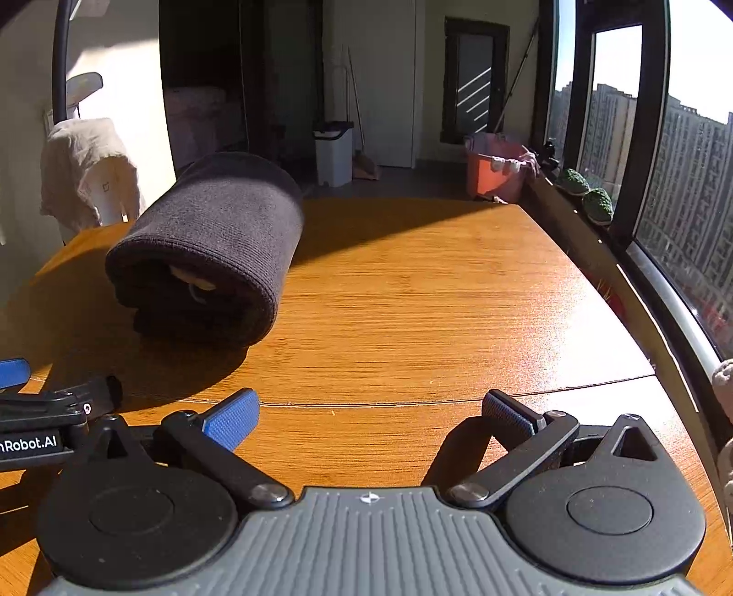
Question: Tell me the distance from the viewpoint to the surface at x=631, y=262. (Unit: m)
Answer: 0.885 m

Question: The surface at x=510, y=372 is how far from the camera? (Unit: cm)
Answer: 17.4 cm

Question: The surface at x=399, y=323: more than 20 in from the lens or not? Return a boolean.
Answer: false

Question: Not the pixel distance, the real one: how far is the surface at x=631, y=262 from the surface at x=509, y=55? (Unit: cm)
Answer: 179.0 cm

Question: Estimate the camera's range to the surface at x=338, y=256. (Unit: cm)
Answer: 27.0 cm

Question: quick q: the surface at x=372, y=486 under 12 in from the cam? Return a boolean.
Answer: true

